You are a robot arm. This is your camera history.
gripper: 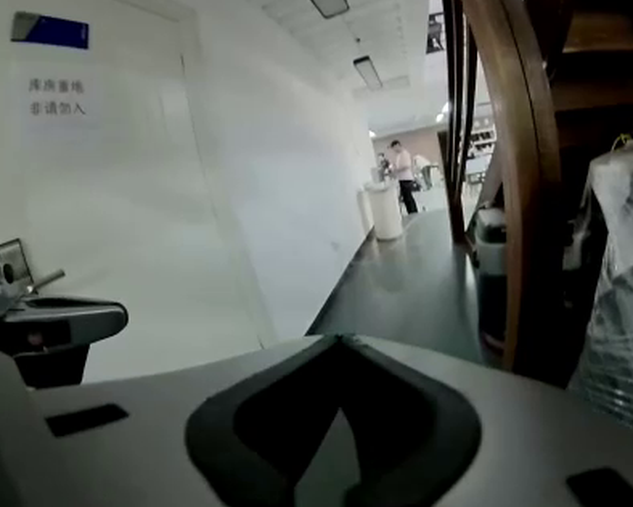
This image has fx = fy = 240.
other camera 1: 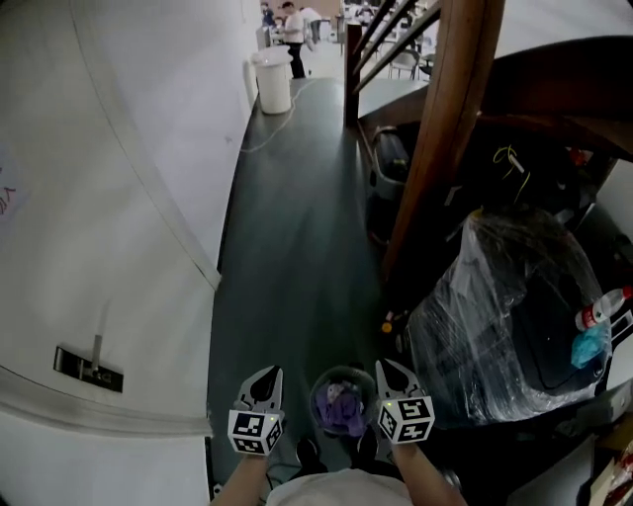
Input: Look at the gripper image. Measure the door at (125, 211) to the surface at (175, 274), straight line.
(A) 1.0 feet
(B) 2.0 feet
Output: (A) 1.0 feet
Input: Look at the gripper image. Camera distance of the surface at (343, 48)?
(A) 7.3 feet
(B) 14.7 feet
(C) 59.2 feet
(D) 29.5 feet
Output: (A) 7.3 feet
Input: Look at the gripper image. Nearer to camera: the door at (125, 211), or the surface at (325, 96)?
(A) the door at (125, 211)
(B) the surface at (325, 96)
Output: (A) the door at (125, 211)
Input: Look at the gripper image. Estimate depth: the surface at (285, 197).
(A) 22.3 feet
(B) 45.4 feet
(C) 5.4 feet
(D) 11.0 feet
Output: (C) 5.4 feet
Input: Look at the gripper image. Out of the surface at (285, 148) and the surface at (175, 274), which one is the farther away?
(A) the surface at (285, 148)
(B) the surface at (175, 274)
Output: (A) the surface at (285, 148)
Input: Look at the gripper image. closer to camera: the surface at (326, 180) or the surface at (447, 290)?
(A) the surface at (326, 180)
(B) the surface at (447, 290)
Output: (B) the surface at (447, 290)
